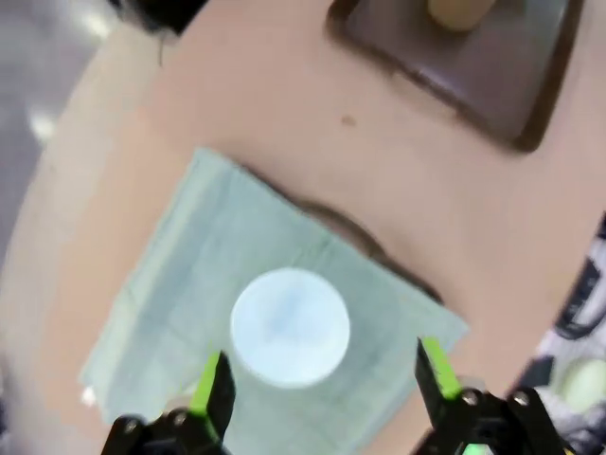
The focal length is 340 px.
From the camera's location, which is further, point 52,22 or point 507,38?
point 52,22

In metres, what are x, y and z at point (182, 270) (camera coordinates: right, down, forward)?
(-0.143, 0.028, 0.368)

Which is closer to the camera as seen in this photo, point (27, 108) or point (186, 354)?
point (186, 354)

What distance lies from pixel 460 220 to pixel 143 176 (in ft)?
1.22

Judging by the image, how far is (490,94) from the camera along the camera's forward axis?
336mm

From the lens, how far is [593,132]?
0.34 metres

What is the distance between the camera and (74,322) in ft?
1.28

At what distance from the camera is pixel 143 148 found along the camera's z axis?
36.6 centimetres

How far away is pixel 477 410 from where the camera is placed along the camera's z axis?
8.8 centimetres

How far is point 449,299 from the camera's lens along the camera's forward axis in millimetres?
362

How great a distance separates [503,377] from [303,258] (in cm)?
29.7

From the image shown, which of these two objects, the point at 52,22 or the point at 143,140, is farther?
the point at 52,22

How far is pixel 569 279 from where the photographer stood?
0.35 m

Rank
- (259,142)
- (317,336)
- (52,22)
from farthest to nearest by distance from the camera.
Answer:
(52,22), (259,142), (317,336)

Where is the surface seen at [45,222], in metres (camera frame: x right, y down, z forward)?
(-1.206, -0.107, 1.244)

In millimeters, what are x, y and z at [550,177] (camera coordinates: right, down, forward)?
(300, -84, 345)

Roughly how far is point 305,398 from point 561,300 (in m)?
0.35

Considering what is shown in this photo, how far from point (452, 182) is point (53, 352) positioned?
59.2 cm

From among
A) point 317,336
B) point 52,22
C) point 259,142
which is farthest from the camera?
point 52,22

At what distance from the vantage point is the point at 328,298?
12.39 inches

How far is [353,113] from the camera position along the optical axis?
1.158 feet

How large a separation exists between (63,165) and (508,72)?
5.297 ft

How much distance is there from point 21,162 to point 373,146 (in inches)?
66.42
